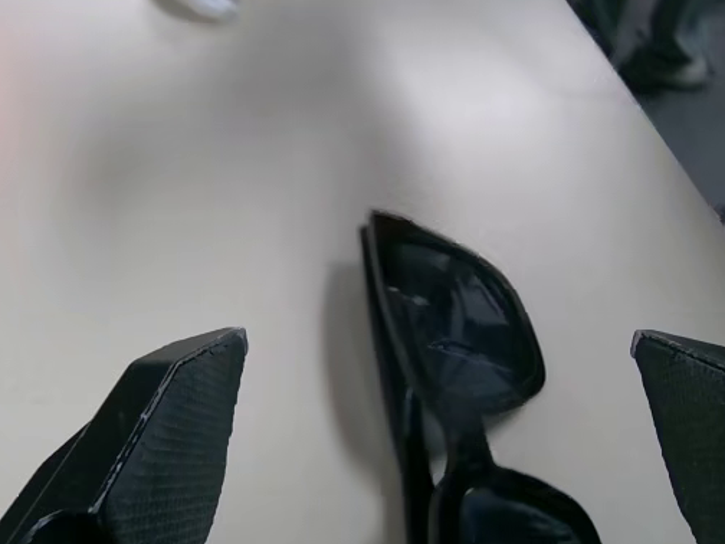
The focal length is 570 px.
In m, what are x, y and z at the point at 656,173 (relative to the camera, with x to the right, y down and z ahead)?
(0.113, -0.038, 0.212)

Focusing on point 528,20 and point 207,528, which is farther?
point 528,20

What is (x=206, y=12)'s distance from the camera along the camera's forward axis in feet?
0.780

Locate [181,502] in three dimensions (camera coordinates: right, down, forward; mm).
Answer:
(-24, 30, 74)

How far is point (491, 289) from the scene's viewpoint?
158 mm

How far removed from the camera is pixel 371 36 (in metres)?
0.240

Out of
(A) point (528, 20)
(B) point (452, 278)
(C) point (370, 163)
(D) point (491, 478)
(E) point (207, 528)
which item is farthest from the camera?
(A) point (528, 20)

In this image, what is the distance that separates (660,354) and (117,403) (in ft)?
0.272

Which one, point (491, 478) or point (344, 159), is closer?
point (491, 478)

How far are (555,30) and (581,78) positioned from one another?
33 millimetres

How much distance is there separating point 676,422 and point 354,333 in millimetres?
90

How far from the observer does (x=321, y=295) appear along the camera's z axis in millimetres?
165

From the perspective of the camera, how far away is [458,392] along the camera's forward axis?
0.139 m

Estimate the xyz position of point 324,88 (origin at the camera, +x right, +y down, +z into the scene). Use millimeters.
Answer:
(-14, -70, 219)

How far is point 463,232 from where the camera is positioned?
0.184 meters

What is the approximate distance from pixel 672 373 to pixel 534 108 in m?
0.162

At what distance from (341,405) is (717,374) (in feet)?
0.303

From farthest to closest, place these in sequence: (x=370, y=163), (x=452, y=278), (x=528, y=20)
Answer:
(x=528, y=20)
(x=370, y=163)
(x=452, y=278)

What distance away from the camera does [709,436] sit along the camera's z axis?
76mm

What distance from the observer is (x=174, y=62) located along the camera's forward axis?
21.9 centimetres

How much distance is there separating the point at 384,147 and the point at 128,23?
11.7 centimetres

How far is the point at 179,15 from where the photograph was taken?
0.772ft
